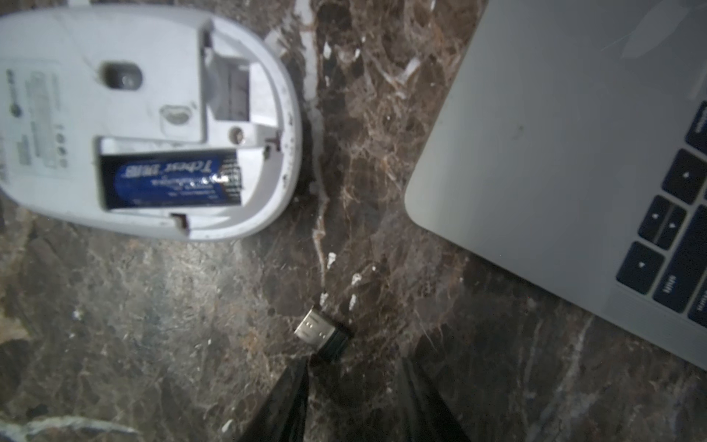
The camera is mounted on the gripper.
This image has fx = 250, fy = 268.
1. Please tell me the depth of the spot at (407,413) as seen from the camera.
About 8.4cm.
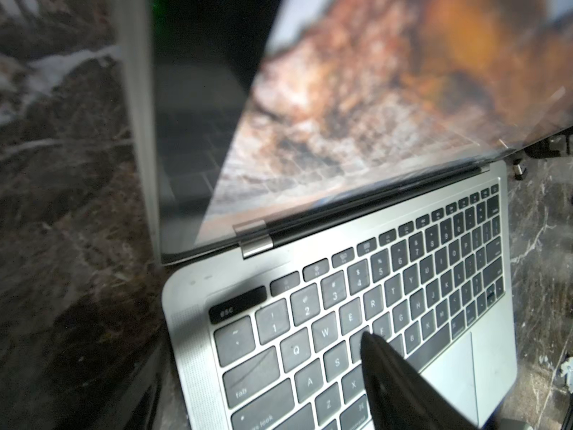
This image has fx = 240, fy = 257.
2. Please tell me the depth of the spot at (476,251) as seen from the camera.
About 22.1cm.
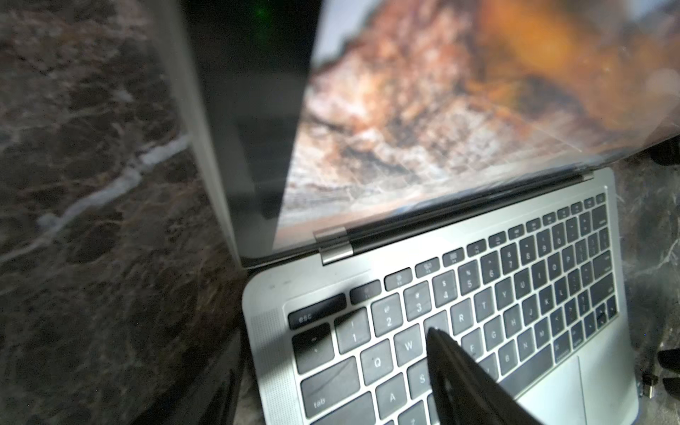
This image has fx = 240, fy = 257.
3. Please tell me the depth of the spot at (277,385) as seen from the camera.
About 9.5cm.
